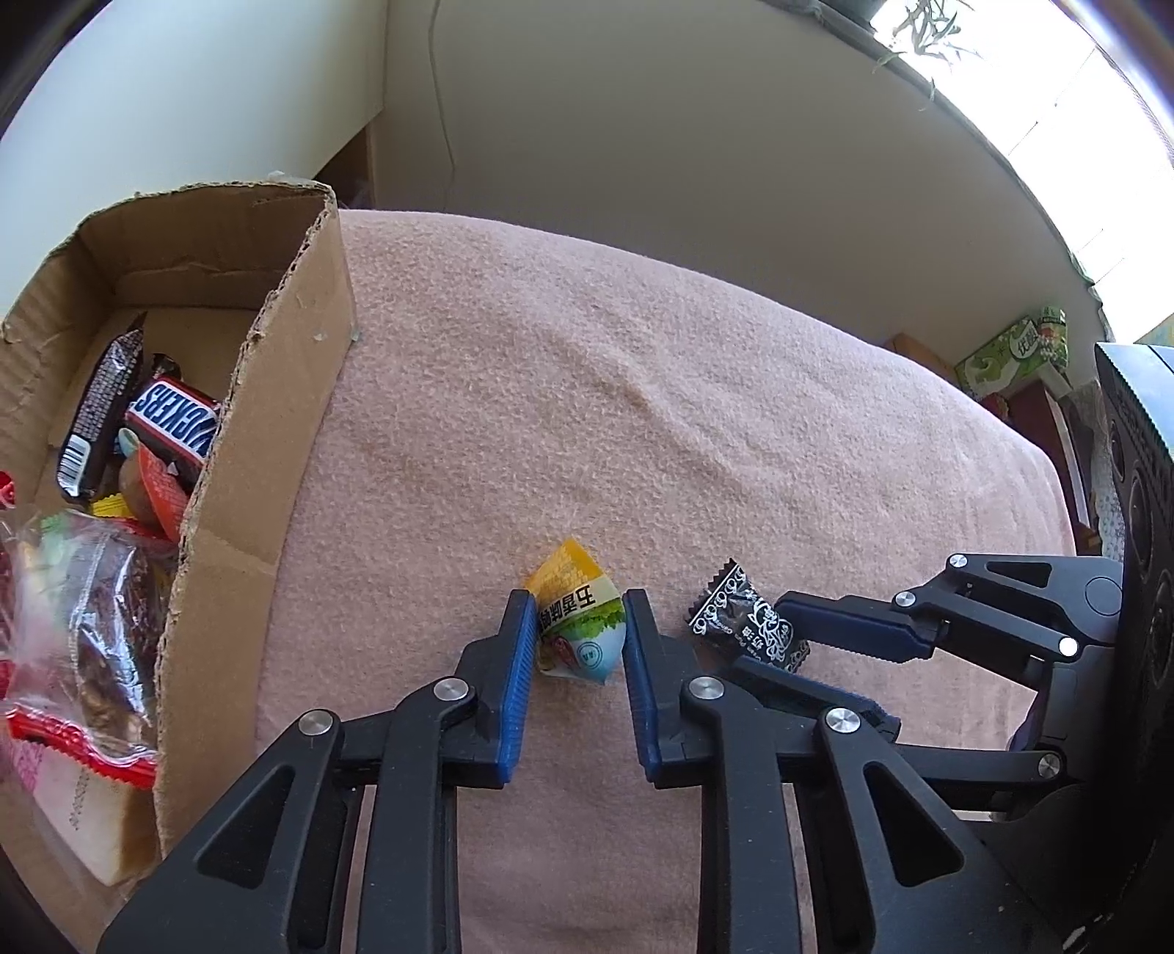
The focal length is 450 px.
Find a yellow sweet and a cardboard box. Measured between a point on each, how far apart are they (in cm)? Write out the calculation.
Yellow sweet: at (577, 624), depth ~ 11.0 cm
Cardboard box: at (294, 412), depth ~ 10.7 cm
Offset in the image plane ~ 9.7 cm
Depth offset = 11.0 - 10.7 = 0.3 cm
Straight-line distance = sqrt(offset in the image plane**2 + depth offset**2) = sqrt(9.7**2 + 0.3**2) = 9.7 cm
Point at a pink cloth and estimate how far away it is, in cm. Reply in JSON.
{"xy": [661, 368], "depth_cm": 17.5}
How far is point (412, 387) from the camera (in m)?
0.147
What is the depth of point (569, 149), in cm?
46.4
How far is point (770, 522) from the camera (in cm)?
16.3
